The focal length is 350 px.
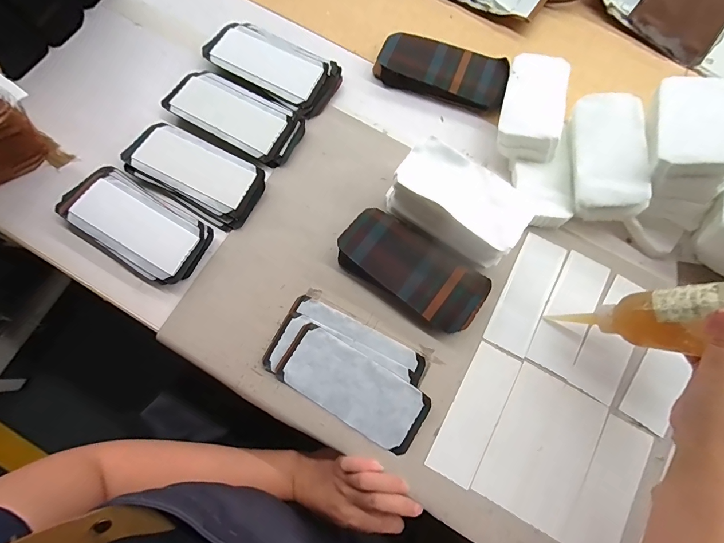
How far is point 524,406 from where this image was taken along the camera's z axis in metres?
0.396

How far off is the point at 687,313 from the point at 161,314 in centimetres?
51.9

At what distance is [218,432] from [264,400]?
192 mm

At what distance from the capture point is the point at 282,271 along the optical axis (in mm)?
428

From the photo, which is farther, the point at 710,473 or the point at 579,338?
the point at 579,338

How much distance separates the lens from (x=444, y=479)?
1.231 ft

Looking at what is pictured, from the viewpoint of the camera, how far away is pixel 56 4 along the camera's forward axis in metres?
0.478

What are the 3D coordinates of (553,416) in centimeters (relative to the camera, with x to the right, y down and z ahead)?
(21.4, 16.1, 39.6)

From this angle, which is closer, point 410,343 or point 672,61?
point 410,343

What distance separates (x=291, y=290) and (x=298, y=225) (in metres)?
0.082

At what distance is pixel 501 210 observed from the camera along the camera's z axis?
0.383 meters

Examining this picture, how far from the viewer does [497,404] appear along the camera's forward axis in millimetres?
395

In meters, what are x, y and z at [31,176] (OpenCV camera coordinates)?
(-0.415, -0.119, 0.445)

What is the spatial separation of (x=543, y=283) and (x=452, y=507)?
0.270 meters

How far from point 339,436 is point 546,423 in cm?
22.9

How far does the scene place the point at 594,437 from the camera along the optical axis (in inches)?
15.27

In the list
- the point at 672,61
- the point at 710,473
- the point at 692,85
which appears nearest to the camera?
the point at 710,473

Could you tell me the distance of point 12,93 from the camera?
372 mm

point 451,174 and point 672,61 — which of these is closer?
point 451,174

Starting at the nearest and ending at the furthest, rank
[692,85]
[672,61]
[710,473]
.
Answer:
[710,473], [692,85], [672,61]

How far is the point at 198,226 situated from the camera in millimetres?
418

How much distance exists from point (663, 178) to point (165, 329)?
22.44 inches

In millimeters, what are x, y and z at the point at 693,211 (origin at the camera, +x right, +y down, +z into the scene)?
(378, -69, 404)
